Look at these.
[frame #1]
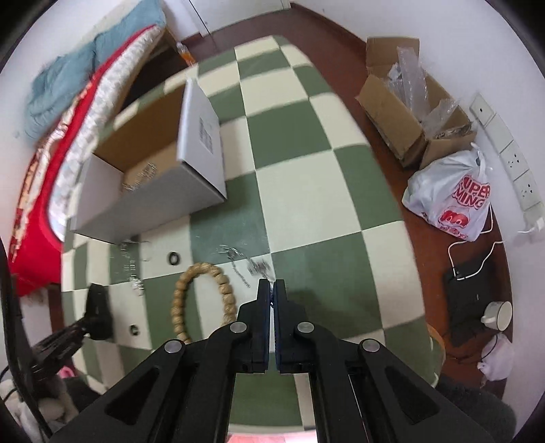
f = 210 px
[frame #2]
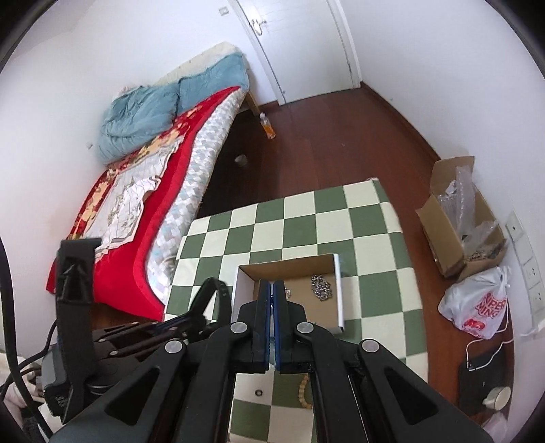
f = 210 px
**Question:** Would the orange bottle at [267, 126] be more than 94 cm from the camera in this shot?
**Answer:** yep

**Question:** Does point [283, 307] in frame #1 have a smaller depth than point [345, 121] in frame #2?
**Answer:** yep

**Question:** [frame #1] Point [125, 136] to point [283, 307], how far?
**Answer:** 26.6 cm

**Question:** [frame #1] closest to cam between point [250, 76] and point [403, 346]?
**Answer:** point [403, 346]

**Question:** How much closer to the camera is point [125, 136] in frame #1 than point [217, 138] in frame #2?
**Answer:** 80.5 cm

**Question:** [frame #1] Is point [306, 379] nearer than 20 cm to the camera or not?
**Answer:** yep

